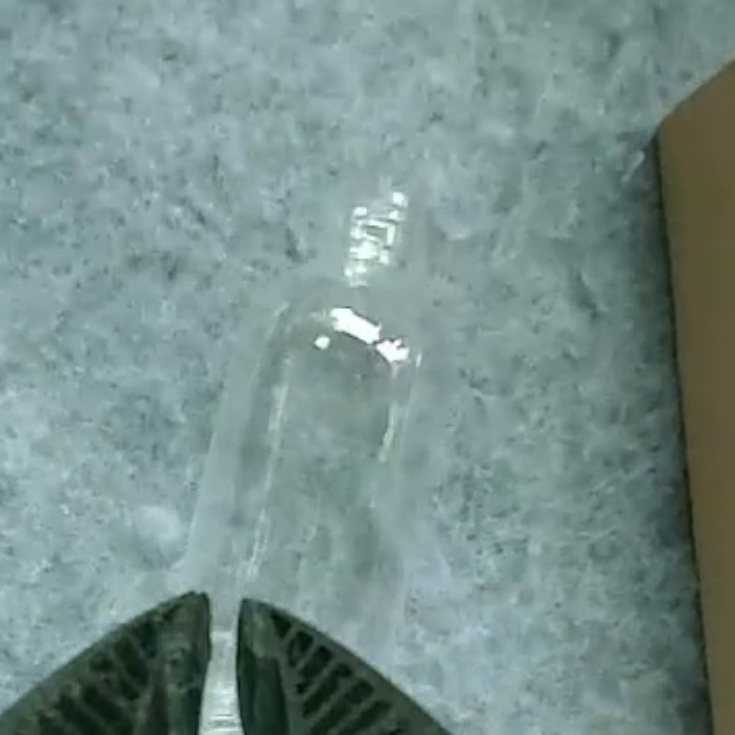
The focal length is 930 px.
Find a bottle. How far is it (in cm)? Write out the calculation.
Position in the image: (301, 516)
Opposite edges: (201, 485), (409, 502)
Span in pixels = sqrt((409 - 201)**2 + (502 - 485)**2) = 209 px
Actual span ~ 4.4 cm
Distance from the camera = focal length * actual span / span in pixels = 930 * 4.4 / 209 = 19.6 cm
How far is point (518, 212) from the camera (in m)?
0.201
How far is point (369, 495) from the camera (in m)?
0.198
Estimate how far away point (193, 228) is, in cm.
19.5
